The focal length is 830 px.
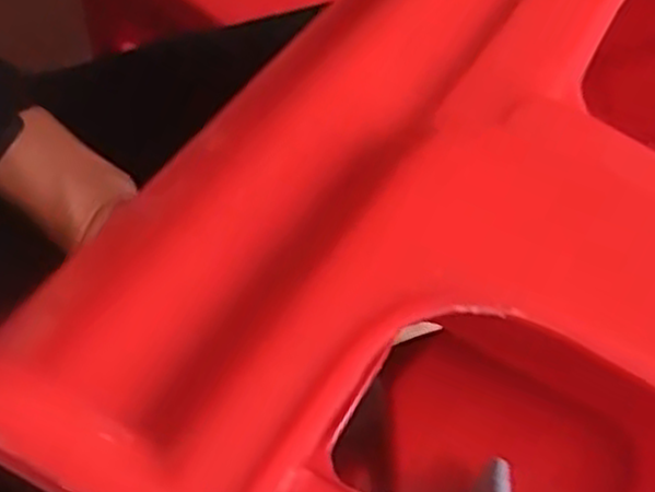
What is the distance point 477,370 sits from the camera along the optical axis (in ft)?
1.458

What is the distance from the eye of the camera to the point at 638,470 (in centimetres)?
40.7

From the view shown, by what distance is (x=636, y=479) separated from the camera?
40.6cm

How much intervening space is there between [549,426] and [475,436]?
39mm

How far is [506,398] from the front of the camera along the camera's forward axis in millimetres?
437

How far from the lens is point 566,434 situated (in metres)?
0.423

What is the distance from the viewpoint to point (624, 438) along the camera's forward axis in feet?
1.357

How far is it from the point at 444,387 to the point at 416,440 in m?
0.033

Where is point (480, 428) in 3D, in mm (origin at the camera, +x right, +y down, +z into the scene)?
(82, 98, 435)

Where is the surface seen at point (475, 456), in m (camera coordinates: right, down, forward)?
(0.079, 0.113, 0.432)

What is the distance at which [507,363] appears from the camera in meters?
0.439

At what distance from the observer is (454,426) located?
1.441ft

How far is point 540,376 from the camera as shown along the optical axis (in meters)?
0.435

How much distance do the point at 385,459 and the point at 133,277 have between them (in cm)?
35.4

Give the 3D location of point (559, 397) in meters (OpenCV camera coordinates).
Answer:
(0.122, 0.080, 0.430)

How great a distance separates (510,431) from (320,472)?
106mm
